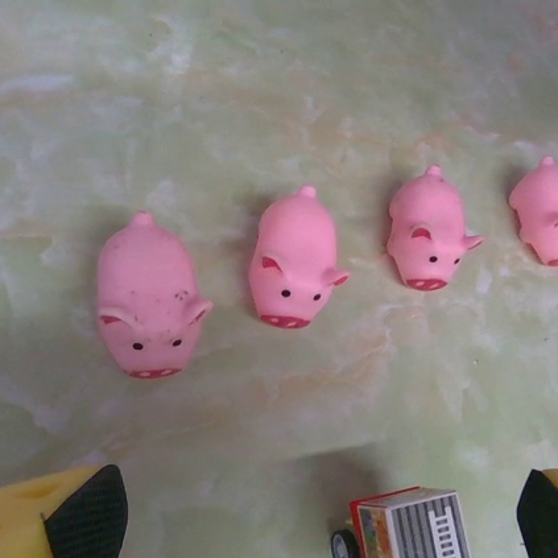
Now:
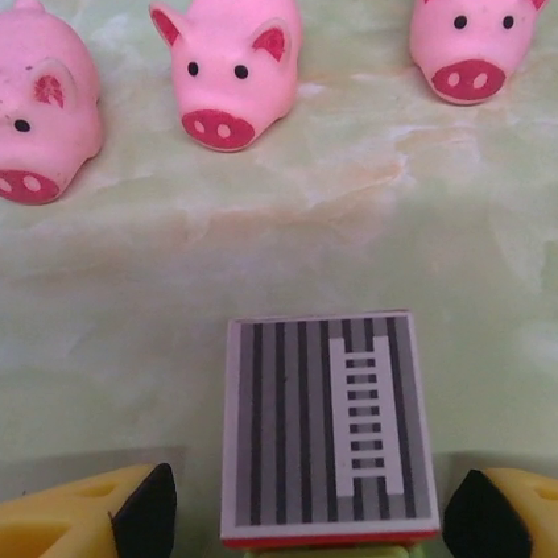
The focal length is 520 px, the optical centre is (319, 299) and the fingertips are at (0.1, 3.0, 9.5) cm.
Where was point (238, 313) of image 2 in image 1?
[310, 450]
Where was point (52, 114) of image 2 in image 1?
[193, 329]
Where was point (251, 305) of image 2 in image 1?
[316, 444]
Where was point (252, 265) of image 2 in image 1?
[312, 415]
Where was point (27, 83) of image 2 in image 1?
[181, 312]
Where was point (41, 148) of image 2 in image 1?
[183, 353]
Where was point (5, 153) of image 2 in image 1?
[161, 360]
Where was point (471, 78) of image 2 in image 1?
[430, 284]
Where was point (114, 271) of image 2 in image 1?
[224, 427]
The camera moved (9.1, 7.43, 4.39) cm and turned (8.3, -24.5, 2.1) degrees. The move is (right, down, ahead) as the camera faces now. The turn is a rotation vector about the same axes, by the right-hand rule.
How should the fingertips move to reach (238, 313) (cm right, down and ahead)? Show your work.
Same point in image 1: (310, 450)
Lens distortion: small
Corrected for the turn = (310, 450) rotated by (-8.3, 24.5, -2.1) degrees = (561, 552)
Shift in x = 561 - 238 = 323 px
Pixels from centre = 561 - 319 = 242 px
Depth = (focal length * move right - pixels from centre * move ahead) / shift = (520 * 9.1 - 242 * 4.39) / 323 = (4732 - 1062.38) / 323 = 3669.62 / 323 = 11.4 cm
Right of the camera = (x - centre x) * depth / focal length = (238 - 319) * 11.4 / 520 = -1.8 cm
Down from the camera = (y - centre y) * depth / focal length = (313 - 299) * 11.4 / 520 = 0.3 cm
Offset = (right, down, depth) - fingertips = (-1.8, 0.3, 11.4) - (0.1, 3.0, 9.5) = (-1.9, -2.7, 1.9) cm
Between the fingers? no
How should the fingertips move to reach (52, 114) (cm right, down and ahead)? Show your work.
Same point in image 1: (193, 329)
Lens distortion: small
Corrected for the turn = (193, 329) rotated by (-8.3, 24.5, -2.1) degrees = (422, 407)
Shift in x = 422 - 52 = 370 px
Pixels from centre = 422 - 319 = 103 px
Depth = (focal length * move right - pixels from centre * move ahead) / shift = (520 * 9.1 - 103 * 4.39) / 370 = (4732 - 452.17) / 370 = 4279.83 / 370 = 11.6 cm
Right of the camera = (x - centre x) * depth / focal length = (52 - 319) * 11.6 / 520 = -6.0 cm
Down from the camera = (y - centre y) * depth / focal length = (114 - 299) * 11.6 / 520 = -4.1 cm
Offset = (right, down, depth) - fingertips = (-6.0, -4.1, 11.6) - (0.1, 3.0, 9.5) = (-6.1, -7.1, 2.1) cm
Between the fingers? no
